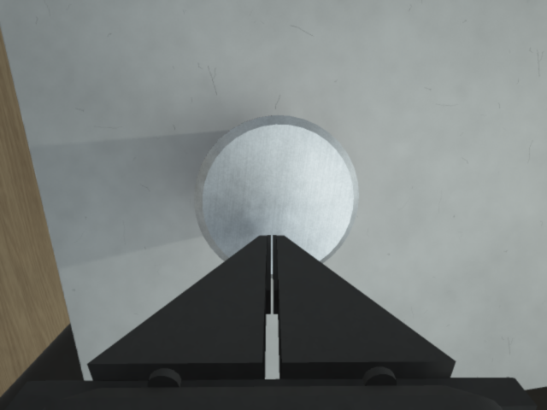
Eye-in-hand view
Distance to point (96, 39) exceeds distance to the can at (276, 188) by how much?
Around 3.0 inches.
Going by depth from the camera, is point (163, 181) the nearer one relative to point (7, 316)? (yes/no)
Yes.
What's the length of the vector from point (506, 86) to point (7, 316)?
Around 53.4 inches.
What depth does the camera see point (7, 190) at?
Around 35.3 inches.
